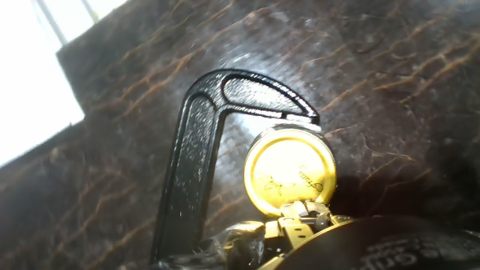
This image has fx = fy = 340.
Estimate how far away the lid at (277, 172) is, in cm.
25.5
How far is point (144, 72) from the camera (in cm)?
36.6
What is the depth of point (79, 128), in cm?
37.5
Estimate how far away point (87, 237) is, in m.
0.37
